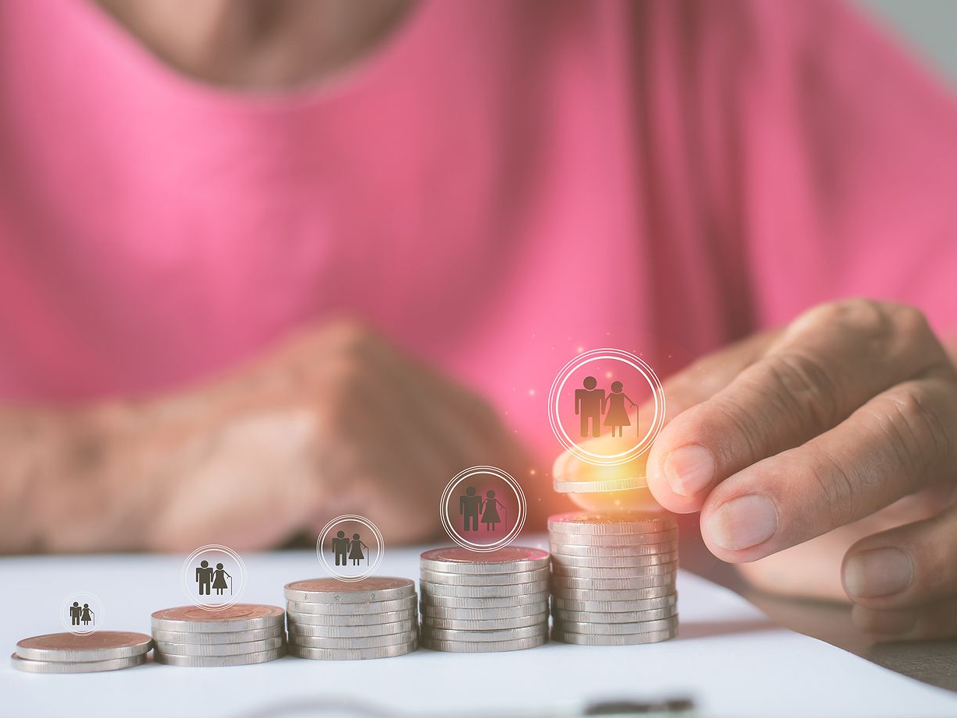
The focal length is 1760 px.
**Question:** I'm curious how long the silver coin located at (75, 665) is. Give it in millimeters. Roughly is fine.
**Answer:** 23mm

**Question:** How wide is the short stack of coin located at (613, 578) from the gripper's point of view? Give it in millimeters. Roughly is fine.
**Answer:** 24mm

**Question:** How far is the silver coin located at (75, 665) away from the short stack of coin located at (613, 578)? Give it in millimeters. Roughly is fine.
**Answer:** 97mm

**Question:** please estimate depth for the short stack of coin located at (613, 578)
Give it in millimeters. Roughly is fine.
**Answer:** 325mm

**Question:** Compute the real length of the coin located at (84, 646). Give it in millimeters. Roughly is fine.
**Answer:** 24mm

